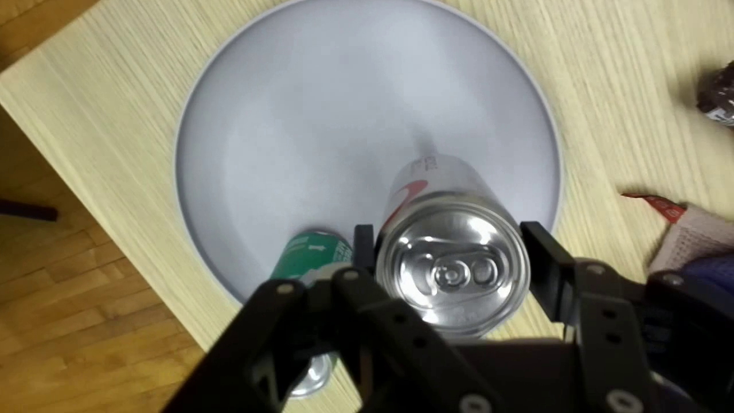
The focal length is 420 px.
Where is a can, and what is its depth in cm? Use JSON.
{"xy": [452, 253], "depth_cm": 14.8}
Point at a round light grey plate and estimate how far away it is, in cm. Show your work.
Location: (352, 85)
Edges: (176, 172), (537, 87)
Apparent size = √((537 − 176)² + (172 − 87)²) = 371 px
Real size ≈ 24.4 cm
Distance from the camera = focal length × real size ÷ apparent size = 420 × 24.4 ÷ 371 = 27.6 cm
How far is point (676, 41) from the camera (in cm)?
24.6
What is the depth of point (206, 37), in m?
0.27
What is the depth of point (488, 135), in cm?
27.3
